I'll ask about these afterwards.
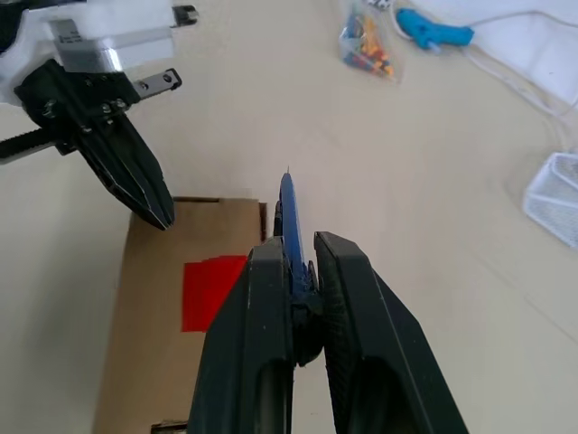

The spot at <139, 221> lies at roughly 24 centimeters from the camera.
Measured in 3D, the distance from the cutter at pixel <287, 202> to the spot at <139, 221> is 16 centimeters.
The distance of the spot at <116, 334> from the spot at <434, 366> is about 19 centimeters.
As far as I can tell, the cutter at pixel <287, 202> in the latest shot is 12 centimeters from the camera.
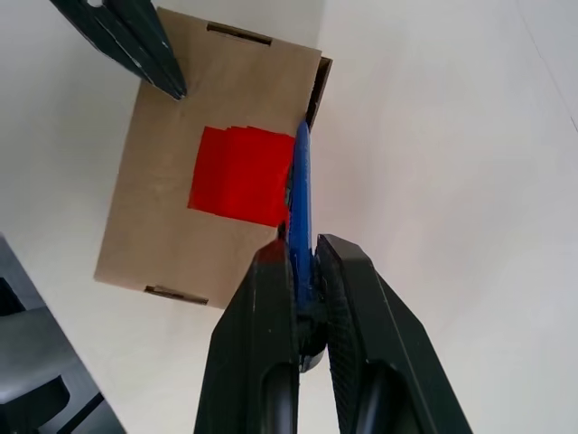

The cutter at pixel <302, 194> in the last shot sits 11 centimeters from the camera.
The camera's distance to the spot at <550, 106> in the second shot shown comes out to 26 centimeters.
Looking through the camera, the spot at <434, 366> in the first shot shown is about 6 centimeters away.
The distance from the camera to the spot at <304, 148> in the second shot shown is 13 centimeters.
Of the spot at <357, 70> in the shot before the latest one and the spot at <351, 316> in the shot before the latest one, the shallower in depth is the spot at <351, 316> in the shot before the latest one.
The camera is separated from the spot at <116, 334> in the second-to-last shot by 20 centimeters.
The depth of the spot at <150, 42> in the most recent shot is 15 centimeters.
